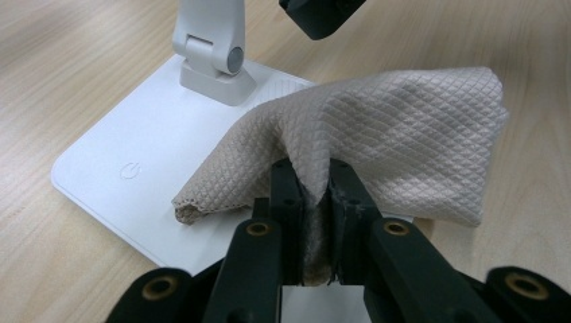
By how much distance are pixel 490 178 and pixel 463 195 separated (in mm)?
68

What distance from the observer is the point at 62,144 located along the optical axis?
178mm

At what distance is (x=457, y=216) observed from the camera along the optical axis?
10.1 cm

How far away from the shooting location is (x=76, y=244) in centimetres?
14.0

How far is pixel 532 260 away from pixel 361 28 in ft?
0.609

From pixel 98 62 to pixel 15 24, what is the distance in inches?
4.74

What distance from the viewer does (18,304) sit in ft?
0.412

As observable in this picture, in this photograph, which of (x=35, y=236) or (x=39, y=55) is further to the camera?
(x=39, y=55)

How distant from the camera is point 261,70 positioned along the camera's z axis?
6.98 inches

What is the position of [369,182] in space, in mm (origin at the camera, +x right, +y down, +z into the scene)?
(29, 7, 101)

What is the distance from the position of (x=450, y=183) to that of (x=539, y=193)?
8.2cm

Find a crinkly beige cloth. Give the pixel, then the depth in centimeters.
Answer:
(404, 135), 9.0 centimeters

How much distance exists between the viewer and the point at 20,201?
0.156 meters

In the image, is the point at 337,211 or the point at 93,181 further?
the point at 93,181

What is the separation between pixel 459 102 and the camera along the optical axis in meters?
0.089

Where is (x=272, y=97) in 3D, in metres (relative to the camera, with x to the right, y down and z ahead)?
(-0.007, -0.035, 0.159)

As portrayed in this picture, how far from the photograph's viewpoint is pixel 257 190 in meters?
0.103

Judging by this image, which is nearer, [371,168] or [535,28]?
[371,168]
